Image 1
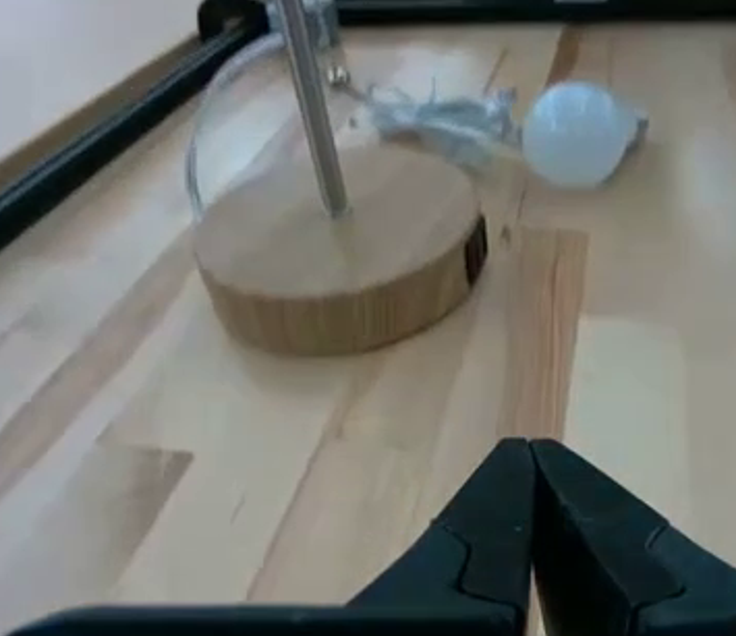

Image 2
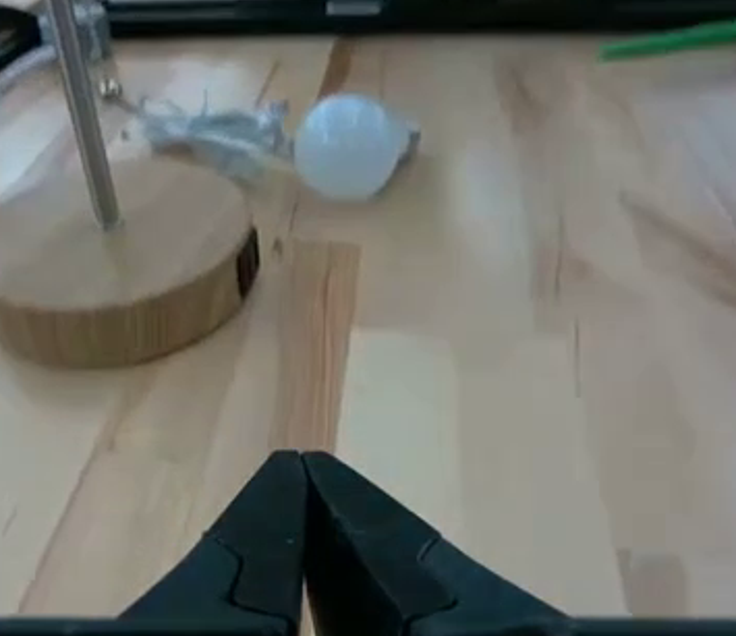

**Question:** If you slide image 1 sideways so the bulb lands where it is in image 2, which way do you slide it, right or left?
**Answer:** left

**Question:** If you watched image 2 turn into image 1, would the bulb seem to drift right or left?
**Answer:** right

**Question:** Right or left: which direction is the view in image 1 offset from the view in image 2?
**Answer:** left

